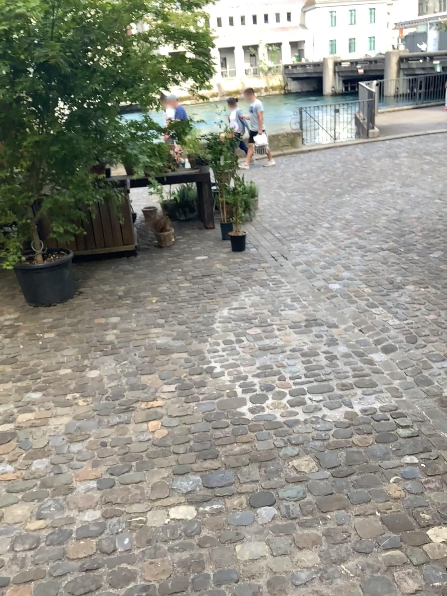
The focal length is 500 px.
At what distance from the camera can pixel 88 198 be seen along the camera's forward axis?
13.5 feet

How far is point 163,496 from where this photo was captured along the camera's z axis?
83.2 inches

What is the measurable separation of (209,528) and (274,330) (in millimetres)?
1865

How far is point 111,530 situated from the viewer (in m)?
1.95

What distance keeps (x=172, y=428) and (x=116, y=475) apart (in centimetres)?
41

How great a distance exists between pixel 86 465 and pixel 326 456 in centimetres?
112

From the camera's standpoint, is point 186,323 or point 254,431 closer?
point 254,431

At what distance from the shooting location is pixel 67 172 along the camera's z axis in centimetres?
416

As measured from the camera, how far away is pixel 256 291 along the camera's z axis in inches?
174

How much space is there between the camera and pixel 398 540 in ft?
6.03

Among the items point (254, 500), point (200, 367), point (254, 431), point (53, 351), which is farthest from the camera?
point (53, 351)

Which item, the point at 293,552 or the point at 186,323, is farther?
the point at 186,323

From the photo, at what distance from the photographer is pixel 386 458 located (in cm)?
226

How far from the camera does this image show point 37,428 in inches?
105

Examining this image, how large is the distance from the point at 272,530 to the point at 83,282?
361cm

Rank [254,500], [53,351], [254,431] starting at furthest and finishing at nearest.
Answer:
[53,351], [254,431], [254,500]

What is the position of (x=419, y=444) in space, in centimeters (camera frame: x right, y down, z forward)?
(92, 72, 234)

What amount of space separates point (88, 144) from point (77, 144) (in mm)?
91

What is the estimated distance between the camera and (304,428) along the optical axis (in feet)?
8.23

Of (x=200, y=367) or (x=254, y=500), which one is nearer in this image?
(x=254, y=500)

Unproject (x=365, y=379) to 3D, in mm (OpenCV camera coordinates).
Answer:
(836, 514, 2910)

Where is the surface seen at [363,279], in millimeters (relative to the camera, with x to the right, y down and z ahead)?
(1260, -108, 4457)

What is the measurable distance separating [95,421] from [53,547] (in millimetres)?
836
